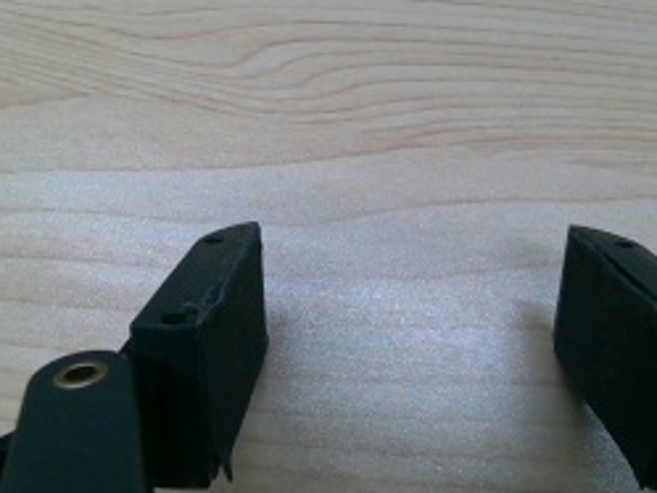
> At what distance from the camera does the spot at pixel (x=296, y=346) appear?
4.2 in.
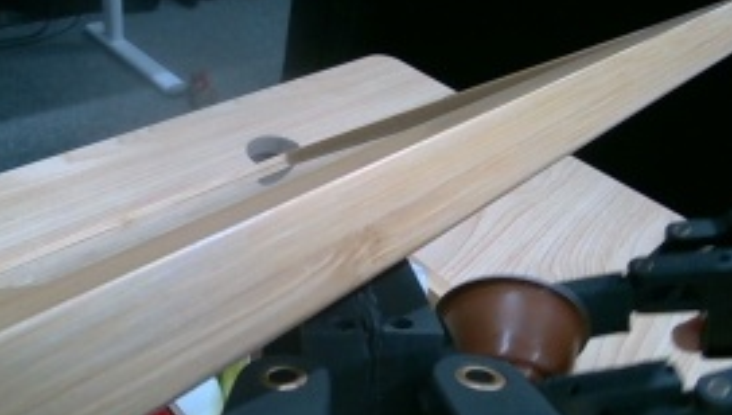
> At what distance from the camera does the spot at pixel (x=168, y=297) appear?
2.3 in.
